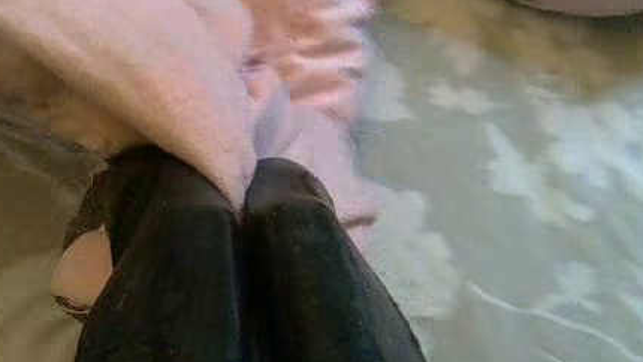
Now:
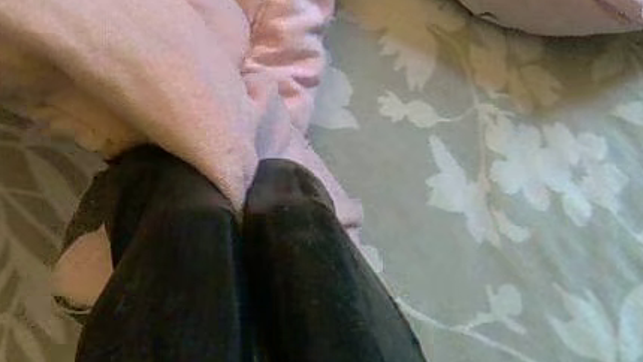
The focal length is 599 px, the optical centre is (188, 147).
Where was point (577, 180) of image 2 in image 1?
[637, 156]
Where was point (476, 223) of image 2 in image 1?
[538, 204]
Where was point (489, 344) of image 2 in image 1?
[565, 325]
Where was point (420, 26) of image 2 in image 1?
[463, 16]
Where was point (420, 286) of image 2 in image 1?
[490, 270]
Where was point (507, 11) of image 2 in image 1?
out of view
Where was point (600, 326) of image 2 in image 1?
out of view
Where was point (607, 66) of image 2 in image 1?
out of view
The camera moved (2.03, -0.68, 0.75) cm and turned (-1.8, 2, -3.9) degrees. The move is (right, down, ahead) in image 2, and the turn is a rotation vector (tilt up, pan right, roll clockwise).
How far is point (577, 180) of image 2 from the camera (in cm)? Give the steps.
Same point in image 1: (637, 156)
Lens distortion: too large to triangulate
Depth by eye ≈ 32.9 cm
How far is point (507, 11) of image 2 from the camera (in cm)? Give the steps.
Same point in image 1: out of view, so can't triangulate
Depth by eye ≈ 33.5 cm
